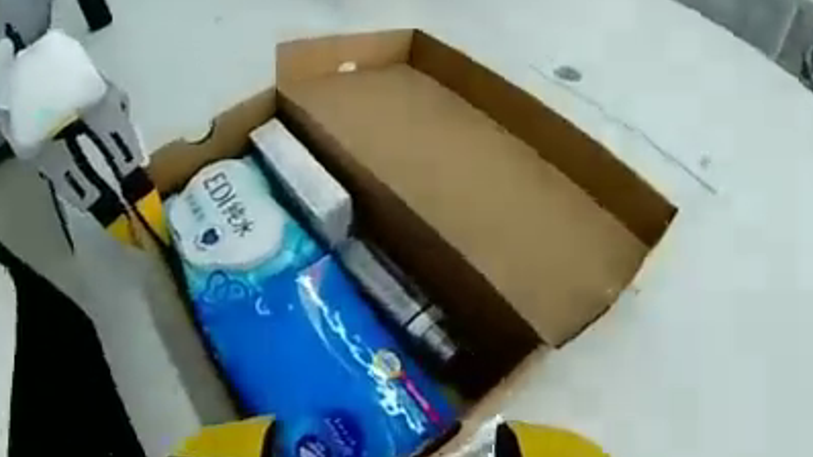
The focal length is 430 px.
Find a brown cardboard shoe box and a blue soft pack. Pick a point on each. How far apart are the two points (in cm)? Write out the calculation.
Brown cardboard shoe box: pixel (511, 215), depth: about 31.0 cm
Blue soft pack: pixel (307, 356), depth: about 23.8 cm
Offset across the image: about 16.5 cm
Depth offset = 31.0 - 23.8 = 7.2 cm
Straight-line distance = sqrt(offset across the image^2 + depth offset^2) = sqrt(16.5^2 + 7.2^2) = 18.0 cm
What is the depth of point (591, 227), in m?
0.318
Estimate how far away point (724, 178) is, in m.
0.423
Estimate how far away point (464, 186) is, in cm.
32.2
